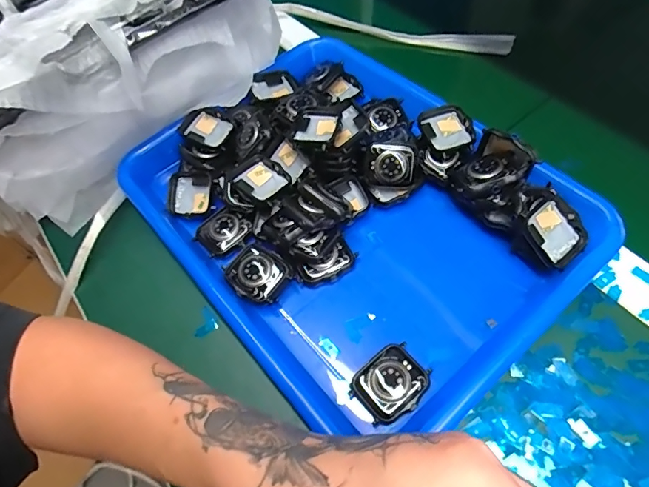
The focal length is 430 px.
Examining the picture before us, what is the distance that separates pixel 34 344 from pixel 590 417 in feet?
1.098

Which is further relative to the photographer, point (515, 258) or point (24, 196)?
point (24, 196)

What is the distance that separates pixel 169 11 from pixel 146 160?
0.126 meters

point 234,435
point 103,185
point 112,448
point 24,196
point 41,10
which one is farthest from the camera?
point 103,185

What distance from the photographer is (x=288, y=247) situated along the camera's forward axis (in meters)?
0.316

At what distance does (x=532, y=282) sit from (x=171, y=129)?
32.4cm

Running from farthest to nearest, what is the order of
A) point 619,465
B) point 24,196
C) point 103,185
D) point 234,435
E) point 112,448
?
point 103,185 → point 24,196 → point 619,465 → point 112,448 → point 234,435

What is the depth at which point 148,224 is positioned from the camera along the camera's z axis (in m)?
0.364

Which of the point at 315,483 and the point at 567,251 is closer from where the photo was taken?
the point at 315,483

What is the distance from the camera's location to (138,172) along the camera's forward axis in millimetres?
381

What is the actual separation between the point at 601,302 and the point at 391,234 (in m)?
0.151

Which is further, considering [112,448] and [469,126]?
[469,126]

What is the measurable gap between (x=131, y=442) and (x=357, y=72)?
1.167 ft

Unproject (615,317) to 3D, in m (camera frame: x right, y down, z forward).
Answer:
(0.195, 0.049, 0.287)

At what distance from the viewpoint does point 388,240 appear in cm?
33.5

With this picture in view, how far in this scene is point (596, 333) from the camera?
0.284 metres

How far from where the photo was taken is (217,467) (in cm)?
17.7

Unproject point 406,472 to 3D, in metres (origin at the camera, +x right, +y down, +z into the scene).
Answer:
(0.029, 0.082, 0.153)

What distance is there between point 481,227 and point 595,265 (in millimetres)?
78

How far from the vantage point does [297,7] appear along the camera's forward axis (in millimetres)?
479

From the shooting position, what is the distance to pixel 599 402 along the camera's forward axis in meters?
0.262

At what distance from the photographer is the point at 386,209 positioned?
0.346 metres

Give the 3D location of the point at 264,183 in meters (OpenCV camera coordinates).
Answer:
(-0.048, -0.048, 0.346)
